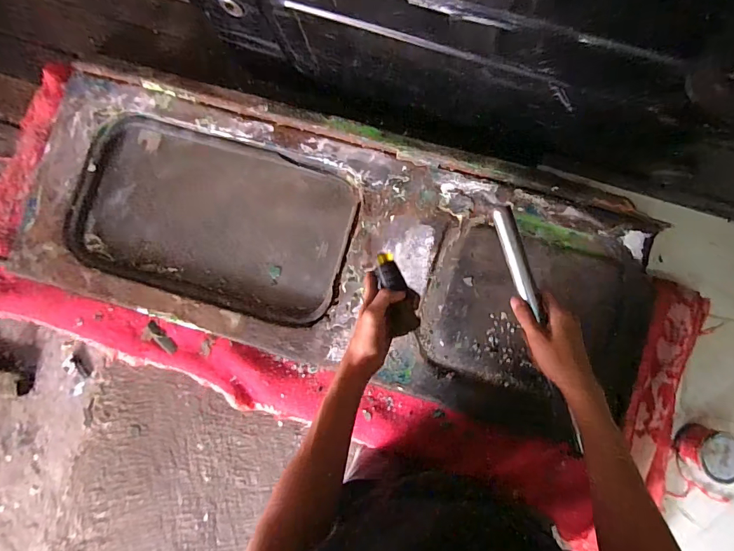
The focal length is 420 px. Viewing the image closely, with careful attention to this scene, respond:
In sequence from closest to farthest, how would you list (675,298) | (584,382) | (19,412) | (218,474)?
(584,382) < (675,298) < (218,474) < (19,412)

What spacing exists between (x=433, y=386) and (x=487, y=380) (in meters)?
0.082

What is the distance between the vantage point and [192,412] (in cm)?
142.6

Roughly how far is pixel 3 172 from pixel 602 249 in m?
1.052

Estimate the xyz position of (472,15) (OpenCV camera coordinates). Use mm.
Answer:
(113, -276, 439)

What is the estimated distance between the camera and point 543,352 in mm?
484

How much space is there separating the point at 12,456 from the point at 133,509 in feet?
1.740

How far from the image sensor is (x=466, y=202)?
2.153 feet

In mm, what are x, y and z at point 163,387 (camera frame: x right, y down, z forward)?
(-655, 366, 1454)

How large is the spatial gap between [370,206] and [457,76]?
22.7 centimetres

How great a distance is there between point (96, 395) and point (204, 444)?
0.399 metres

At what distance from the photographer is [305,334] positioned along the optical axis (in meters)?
0.670

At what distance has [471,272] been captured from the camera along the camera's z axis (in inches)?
25.24

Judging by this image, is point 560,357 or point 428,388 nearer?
point 560,357

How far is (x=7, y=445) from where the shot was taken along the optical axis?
63.22 inches

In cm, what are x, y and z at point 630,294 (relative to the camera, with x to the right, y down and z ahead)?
(41.1, 2.9, 61.8)

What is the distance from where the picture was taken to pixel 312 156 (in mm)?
696

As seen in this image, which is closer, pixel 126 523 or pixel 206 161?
pixel 206 161

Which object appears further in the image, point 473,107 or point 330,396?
point 473,107

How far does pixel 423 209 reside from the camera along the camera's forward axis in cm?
65.9

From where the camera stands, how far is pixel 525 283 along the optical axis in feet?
1.688

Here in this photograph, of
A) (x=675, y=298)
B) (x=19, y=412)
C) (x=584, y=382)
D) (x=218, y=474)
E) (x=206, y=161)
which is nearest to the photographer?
(x=584, y=382)

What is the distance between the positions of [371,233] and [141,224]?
1.261 ft
